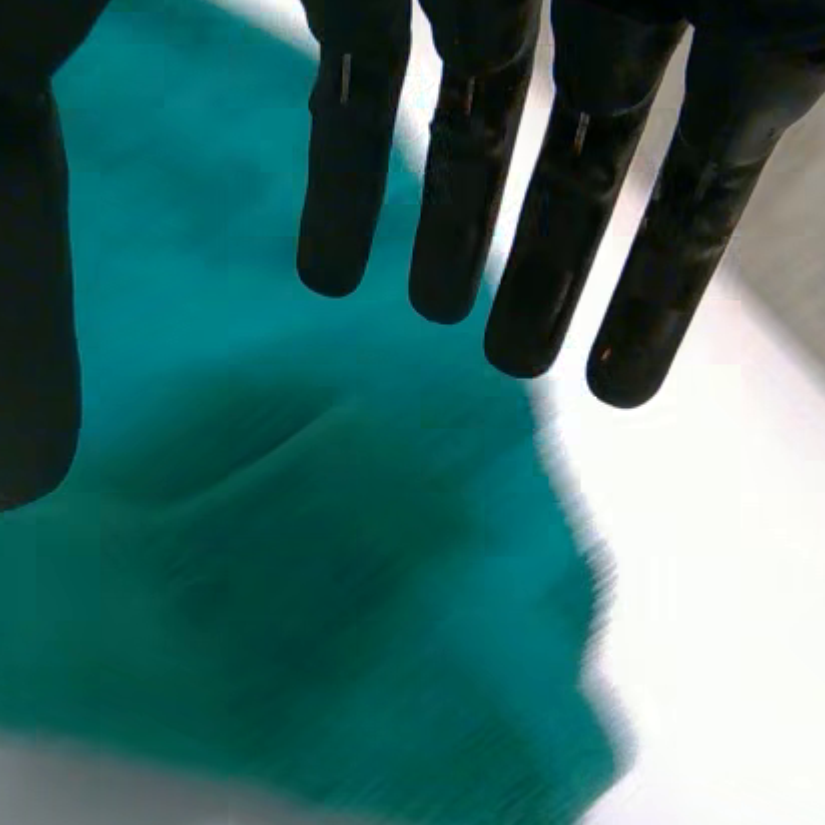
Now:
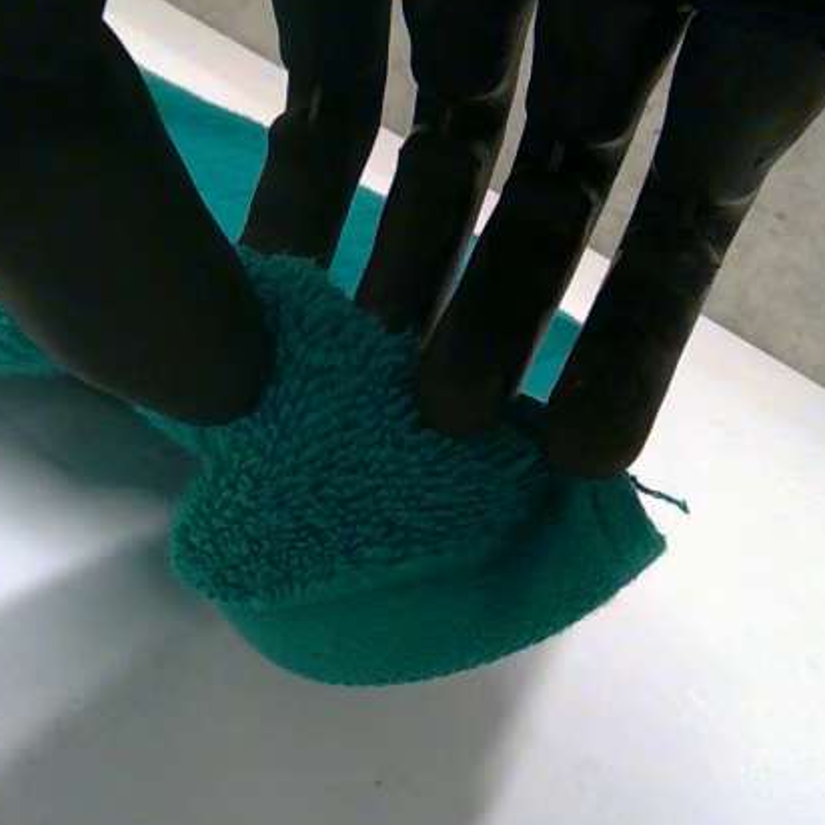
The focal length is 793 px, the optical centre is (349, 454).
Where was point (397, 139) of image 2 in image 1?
hidden
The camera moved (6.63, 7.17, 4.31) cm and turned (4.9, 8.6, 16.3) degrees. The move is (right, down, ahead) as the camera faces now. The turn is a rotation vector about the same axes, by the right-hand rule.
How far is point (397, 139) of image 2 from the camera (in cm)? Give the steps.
Match in image 1: hidden, so can't triangulate
Depth ≈ 66.3 cm
